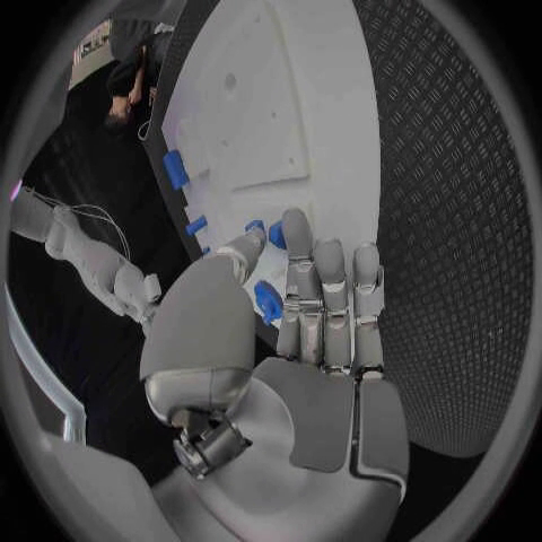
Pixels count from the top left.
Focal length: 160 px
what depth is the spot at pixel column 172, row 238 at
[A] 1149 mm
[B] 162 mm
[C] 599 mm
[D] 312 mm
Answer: C
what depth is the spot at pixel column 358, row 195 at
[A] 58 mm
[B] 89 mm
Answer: B
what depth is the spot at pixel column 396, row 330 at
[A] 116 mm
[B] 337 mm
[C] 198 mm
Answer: A
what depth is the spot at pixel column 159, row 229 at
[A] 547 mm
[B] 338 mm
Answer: A
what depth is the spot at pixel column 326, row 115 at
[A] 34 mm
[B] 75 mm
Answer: B
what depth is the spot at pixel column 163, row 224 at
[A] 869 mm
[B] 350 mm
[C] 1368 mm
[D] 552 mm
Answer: D
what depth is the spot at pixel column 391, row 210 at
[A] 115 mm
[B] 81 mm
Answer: B
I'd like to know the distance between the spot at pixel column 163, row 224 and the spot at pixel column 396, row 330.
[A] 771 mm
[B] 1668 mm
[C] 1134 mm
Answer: A
